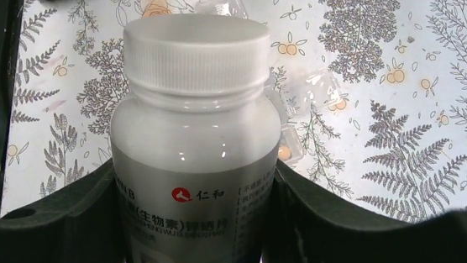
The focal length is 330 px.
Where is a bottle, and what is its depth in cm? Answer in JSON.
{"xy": [195, 128], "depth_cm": 7.8}
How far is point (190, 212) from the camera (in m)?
0.083
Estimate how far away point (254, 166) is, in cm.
8.3
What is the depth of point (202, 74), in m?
0.073
